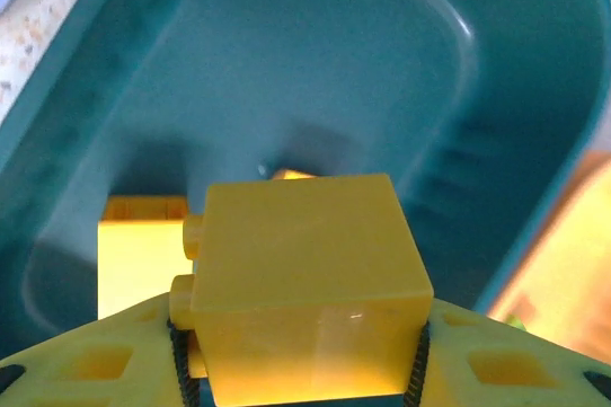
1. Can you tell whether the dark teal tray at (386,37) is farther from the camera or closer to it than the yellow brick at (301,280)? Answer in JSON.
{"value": "farther"}
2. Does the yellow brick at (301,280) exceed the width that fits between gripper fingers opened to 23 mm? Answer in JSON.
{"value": true}
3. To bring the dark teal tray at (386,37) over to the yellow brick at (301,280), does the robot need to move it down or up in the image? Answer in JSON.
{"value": "down"}
